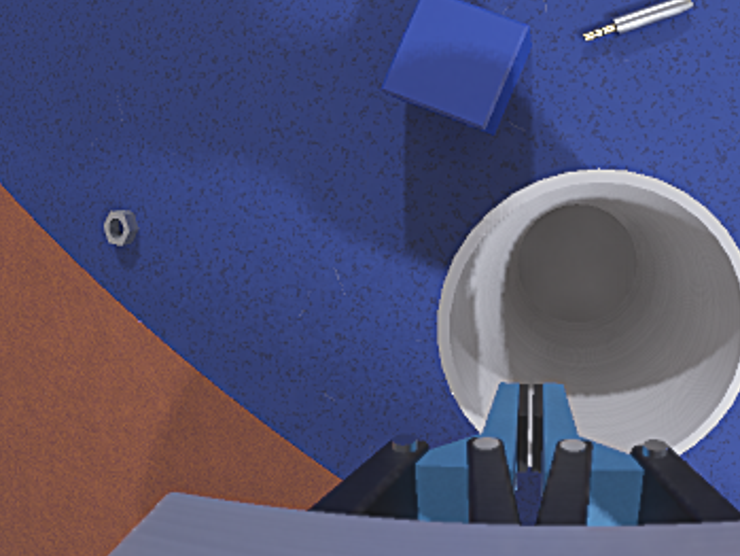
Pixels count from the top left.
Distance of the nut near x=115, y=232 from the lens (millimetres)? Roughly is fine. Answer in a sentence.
That's 296 millimeters.

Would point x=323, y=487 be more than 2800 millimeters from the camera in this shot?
nope

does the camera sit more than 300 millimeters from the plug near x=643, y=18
nope

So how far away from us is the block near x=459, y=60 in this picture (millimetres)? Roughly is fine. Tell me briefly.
196 millimeters, roughly.

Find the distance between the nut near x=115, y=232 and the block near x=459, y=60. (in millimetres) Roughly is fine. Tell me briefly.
Roughly 199 millimeters in a straight line.

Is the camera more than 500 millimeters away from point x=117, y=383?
yep

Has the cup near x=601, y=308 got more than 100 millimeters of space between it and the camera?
yep

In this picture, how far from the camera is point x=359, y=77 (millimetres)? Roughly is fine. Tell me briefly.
Depth: 249 millimeters.

